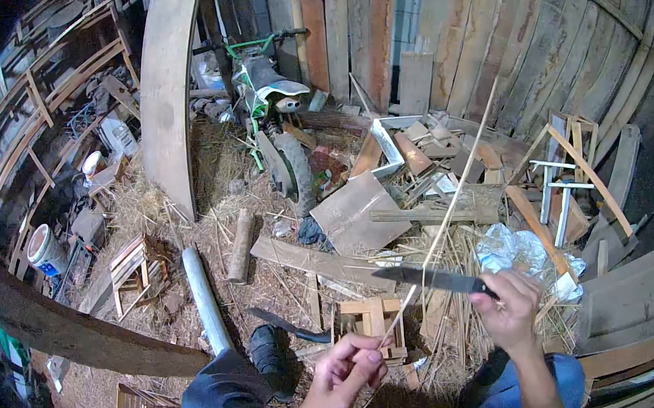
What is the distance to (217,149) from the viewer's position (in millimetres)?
1263

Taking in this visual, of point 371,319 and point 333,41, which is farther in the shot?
point 333,41

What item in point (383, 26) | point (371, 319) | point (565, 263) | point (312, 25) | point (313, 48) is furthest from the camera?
point (313, 48)

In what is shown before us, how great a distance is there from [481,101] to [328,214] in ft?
3.456

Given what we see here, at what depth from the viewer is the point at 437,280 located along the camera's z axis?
0.762ft

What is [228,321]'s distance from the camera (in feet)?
2.673

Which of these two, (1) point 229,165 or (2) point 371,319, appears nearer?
(2) point 371,319

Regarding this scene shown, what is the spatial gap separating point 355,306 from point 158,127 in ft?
4.004

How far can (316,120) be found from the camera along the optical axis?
1.412 metres

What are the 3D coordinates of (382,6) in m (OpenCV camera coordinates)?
(0.230, -0.942, 0.910)

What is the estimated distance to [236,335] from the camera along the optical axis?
785 mm

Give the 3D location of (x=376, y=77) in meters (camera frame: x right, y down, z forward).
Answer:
(0.253, -0.696, 1.249)

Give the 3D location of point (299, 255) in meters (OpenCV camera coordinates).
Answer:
(-0.107, 0.200, 0.972)

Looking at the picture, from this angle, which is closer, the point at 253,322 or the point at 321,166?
the point at 253,322

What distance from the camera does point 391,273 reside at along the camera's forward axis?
0.717 feet

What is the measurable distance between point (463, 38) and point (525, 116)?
1.934ft

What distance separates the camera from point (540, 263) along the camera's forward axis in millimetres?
786

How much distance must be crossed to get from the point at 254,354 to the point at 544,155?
5.845 ft

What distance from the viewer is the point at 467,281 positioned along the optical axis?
9.04 inches

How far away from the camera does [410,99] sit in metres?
1.281

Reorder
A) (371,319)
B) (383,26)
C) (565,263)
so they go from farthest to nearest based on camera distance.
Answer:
(383,26) > (565,263) > (371,319)

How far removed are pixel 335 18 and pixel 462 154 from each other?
980 millimetres

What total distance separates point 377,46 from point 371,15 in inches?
7.01
